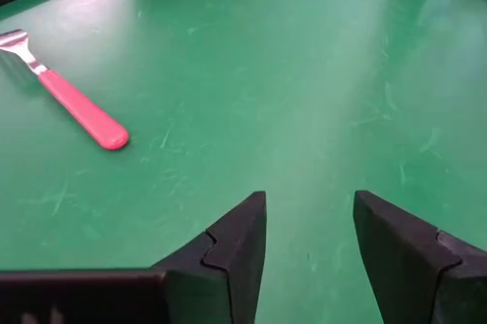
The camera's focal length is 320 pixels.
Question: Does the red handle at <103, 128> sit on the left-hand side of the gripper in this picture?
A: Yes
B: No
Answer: A

